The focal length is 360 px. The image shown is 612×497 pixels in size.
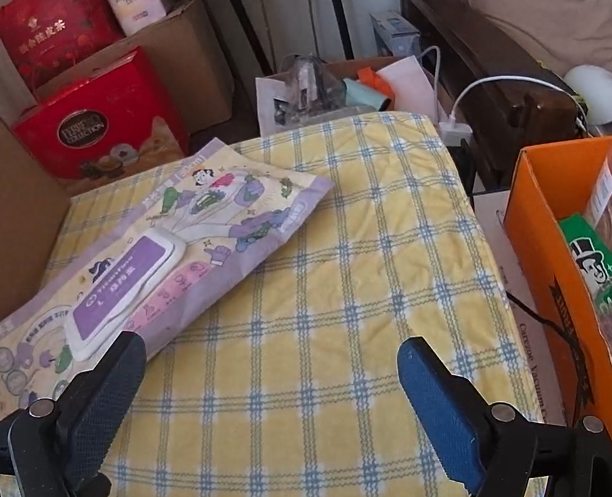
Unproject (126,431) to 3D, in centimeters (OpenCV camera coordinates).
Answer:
(-11.1, 11.8, 18.2)

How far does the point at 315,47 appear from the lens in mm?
899

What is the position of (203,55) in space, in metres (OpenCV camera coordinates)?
(-0.190, -0.374, 0.592)

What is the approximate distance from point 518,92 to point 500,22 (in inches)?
14.44

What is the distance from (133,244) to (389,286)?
0.187 m

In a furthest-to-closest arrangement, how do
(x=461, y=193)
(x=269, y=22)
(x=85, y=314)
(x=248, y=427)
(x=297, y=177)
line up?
1. (x=269, y=22)
2. (x=297, y=177)
3. (x=461, y=193)
4. (x=85, y=314)
5. (x=248, y=427)

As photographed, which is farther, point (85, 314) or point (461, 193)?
point (461, 193)

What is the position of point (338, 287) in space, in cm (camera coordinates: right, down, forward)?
(2.0, 2.4, 21.8)

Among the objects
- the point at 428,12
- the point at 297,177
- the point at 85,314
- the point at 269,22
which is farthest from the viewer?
the point at 269,22

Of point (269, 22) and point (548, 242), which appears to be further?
point (269, 22)

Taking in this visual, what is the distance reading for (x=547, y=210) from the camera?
20.8 cm

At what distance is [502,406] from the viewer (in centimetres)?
7.3

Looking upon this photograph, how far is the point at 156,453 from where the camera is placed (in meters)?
0.171

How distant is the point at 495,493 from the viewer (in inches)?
1.87

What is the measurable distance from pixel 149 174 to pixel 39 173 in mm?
130

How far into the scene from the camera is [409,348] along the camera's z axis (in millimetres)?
104

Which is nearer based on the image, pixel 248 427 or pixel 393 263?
pixel 248 427

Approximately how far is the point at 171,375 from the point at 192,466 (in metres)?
0.061

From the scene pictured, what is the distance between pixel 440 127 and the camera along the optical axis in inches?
18.82

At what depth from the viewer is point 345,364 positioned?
0.187 m

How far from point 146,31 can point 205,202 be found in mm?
492

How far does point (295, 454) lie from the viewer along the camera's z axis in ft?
0.531

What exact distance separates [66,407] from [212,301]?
14.5 centimetres
